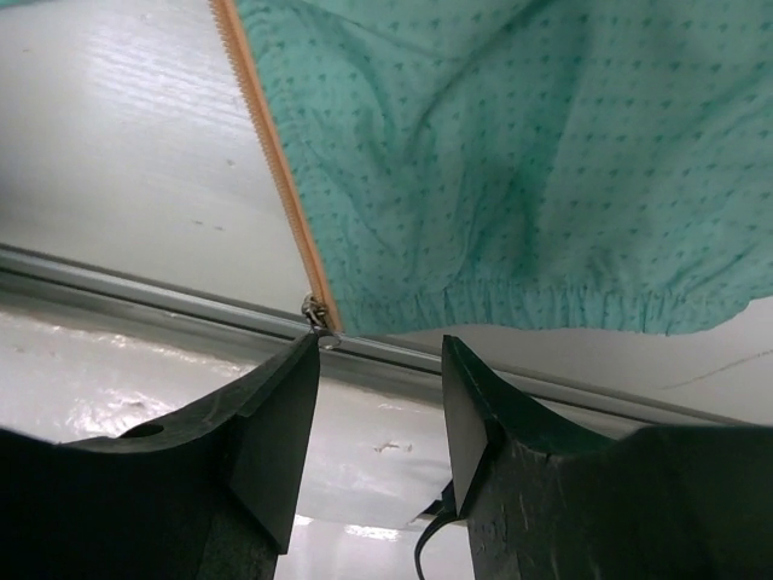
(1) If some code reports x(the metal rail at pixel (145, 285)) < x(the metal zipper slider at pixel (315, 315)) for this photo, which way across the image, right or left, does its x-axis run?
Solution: right
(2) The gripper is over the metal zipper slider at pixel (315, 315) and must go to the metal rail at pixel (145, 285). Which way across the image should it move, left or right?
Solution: left
